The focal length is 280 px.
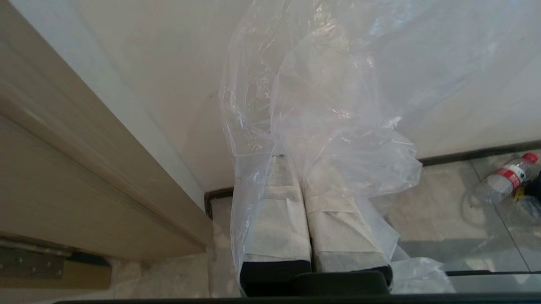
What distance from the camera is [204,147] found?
0.565 meters

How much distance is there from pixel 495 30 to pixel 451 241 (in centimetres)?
55.6

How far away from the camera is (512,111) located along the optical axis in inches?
24.96

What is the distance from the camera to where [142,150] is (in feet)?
1.262

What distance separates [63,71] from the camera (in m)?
0.245

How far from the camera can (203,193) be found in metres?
0.770

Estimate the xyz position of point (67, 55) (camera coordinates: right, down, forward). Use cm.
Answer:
(-19.4, -9.7, 25.9)

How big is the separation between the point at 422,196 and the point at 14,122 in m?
0.879

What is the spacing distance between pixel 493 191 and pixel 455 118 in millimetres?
338

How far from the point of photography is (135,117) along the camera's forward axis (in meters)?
0.395

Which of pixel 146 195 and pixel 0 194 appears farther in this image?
pixel 146 195

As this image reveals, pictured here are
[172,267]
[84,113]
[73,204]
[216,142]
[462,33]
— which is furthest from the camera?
[172,267]

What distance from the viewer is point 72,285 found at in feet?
1.895

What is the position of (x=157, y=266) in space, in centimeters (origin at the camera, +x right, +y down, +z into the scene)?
(-30.2, 28.8, 72.1)

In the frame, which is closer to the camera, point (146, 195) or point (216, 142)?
point (146, 195)

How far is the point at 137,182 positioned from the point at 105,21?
191 millimetres

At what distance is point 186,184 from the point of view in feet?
1.992
